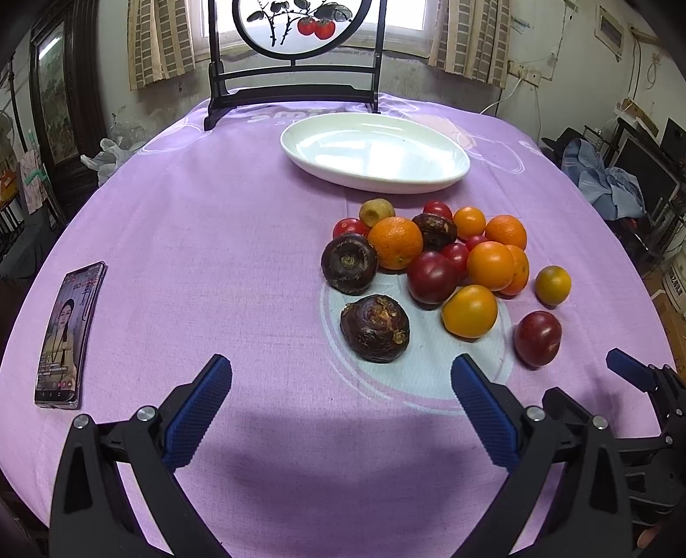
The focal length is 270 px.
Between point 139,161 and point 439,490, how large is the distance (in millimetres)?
568

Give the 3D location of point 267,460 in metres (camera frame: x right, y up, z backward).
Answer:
(-0.043, -0.104, -0.124)

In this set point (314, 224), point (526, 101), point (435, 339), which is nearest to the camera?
point (435, 339)

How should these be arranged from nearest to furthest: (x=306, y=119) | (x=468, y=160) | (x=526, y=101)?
(x=468, y=160) → (x=306, y=119) → (x=526, y=101)

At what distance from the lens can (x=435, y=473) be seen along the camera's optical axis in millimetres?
121

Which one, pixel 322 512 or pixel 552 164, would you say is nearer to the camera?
pixel 322 512

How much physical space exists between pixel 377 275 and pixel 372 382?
0.292 ft

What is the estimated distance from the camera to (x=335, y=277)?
0.195 m

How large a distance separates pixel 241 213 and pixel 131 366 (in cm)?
18.2

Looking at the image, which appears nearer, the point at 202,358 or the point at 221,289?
the point at 202,358

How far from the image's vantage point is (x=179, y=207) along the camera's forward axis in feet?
0.857

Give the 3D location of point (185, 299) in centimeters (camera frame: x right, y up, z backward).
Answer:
(-12.7, -1.6, -18.9)

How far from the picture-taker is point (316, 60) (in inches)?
33.01

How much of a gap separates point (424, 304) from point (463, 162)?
9.10 inches

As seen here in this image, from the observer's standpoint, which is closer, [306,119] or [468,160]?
[468,160]

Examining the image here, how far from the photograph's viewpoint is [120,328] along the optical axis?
164 mm

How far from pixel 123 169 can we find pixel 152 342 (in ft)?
1.221

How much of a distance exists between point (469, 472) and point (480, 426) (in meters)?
0.083

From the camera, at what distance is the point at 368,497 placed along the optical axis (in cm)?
11.3

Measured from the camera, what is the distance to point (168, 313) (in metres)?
0.180

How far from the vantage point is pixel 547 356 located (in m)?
0.146

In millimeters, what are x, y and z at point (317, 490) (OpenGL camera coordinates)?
(-14, -118, -115)

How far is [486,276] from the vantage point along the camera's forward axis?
17.3 cm
